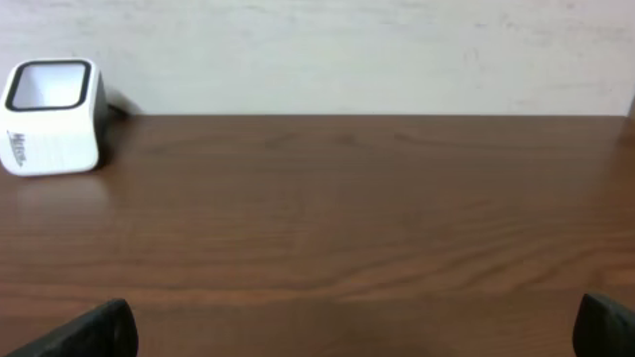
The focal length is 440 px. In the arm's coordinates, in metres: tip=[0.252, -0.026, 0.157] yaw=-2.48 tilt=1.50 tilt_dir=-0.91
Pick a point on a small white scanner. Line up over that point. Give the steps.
Small white scanner: at (50, 112)
Where the gripper would land: below the image
Offset right in the image ≈ -0.289 m
Offset up in the image ≈ 0.330 m
Image right, in the arm's axes = (cos(yaw), sin(yaw)) = (cos(-2.48), sin(-2.48)) = (-0.789, -0.614)
Image up, in the arm's axes = (-sin(yaw), cos(yaw)) = (0.614, -0.789)
Move = offset right × image right + offset up × image up = -0.289 × (-0.789, -0.614) + 0.330 × (0.614, -0.789) = (0.431, -0.083) m
Goal = tip + move = (0.252, -0.026) + (0.431, -0.083) = (0.683, -0.109) m
Distance to move = √(0.431² + (-0.083)²) = 0.439 m
Already lined up (within 0.02 m)? 0.439 ≥ 0.02, so no
